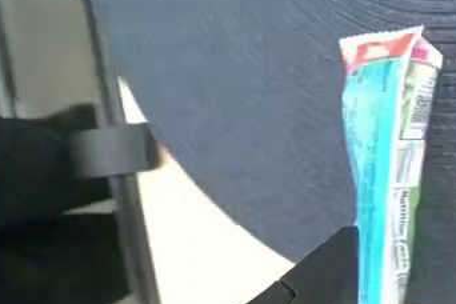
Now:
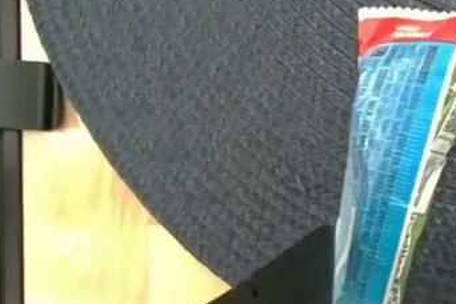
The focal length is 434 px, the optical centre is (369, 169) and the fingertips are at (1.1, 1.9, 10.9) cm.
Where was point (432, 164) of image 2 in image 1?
[410, 149]
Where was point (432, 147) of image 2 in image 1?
[403, 136]
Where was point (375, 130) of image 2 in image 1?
[359, 131]
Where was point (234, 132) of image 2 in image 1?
[274, 149]
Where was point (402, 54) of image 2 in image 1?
[369, 72]
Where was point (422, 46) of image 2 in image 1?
[382, 62]
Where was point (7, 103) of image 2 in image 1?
[123, 156]
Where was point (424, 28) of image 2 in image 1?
[386, 46]
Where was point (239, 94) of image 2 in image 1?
[272, 120]
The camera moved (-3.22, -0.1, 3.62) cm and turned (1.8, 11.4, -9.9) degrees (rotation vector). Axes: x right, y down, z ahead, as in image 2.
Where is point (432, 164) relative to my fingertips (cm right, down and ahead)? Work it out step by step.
In image 1: (410, 149)
Lens distortion: small
With the camera's turn undone = (410, 149) rotated by (-1.8, -11.4, 9.9) degrees = (325, 162)
Parallax in x = 325 - 432 = -107 px
Pixels from centre = 325 - 369 = -44 px
Depth = (focal length * move right - pixels from centre * move ahead) / parallax = (434 * (-3.22) - (-44) * 3.62) / (-107) = (-1397.48 - (-159.28)) / (-107) = -1238.2 / (-107) = 11.6 cm
Right of the camera = (x - centre x) * depth / focal length = (432 - 369) * 11.6 / 434 = 1.7 cm
Down from the camera = (y - centre y) * depth / focal length = (164 - 169) * 11.6 / 434 = -0.1 cm
From the fingertips = (right, down, depth) - fingertips = (1.7, -0.1, 11.6) - (1.1, 1.9, 10.9) = (0.6, -2.0, 0.7) cm
Would the fingertips close on that exact spot? maybe
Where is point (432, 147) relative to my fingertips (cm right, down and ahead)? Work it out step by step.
In image 1: (403, 136)
Lens distortion: small
With the camera's turn undone = (403, 136) rotated by (-1.8, -11.4, 9.9) degrees = (321, 148)
Parallax in x = 321 - 432 = -111 px
Pixels from centre = 321 - 369 = -48 px
Depth = (focal length * move right - pixels from centre * move ahead) / parallax = (434 * (-3.22) - (-48) * 3.62) / (-111) = (-1397.48 - (-173.76)) / (-111) = -1223.72 / (-111) = 11.0 cm
Right of the camera = (x - centre x) * depth / focal length = (432 - 369) * 11.0 / 434 = 1.6 cm
Down from the camera = (y - centre y) * depth / focal length = (147 - 169) * 11.0 / 434 = -0.6 cm
From the fingertips = (right, down, depth) - fingertips = (1.6, -0.6, 11.0) - (1.1, 1.9, 10.9) = (0.5, -2.5, 0.1) cm
Would the fingertips close on that exact spot? no
